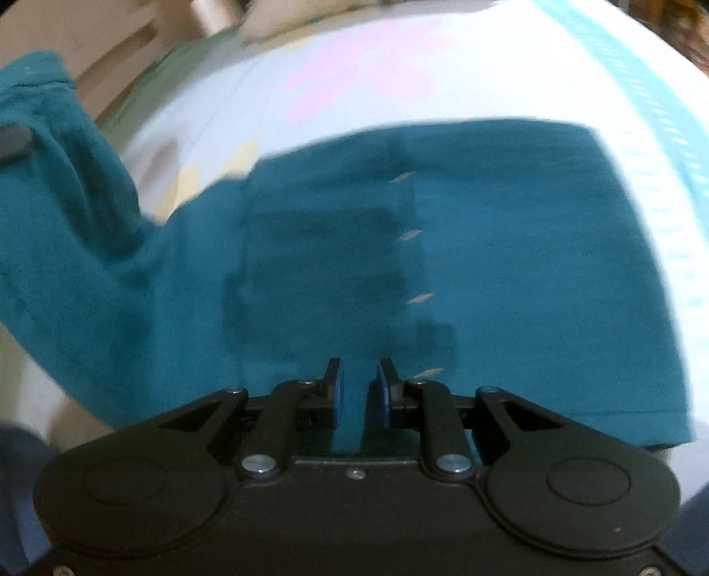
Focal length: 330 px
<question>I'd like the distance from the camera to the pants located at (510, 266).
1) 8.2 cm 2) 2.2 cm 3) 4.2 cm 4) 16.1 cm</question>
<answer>4</answer>
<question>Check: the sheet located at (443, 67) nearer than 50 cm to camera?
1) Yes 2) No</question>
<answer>1</answer>
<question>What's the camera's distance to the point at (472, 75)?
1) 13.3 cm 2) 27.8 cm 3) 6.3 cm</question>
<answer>2</answer>
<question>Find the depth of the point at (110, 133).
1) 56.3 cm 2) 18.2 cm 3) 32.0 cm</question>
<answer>1</answer>
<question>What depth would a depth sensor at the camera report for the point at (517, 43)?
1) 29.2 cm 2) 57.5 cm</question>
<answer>1</answer>
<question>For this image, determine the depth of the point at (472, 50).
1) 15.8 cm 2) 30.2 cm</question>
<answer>2</answer>
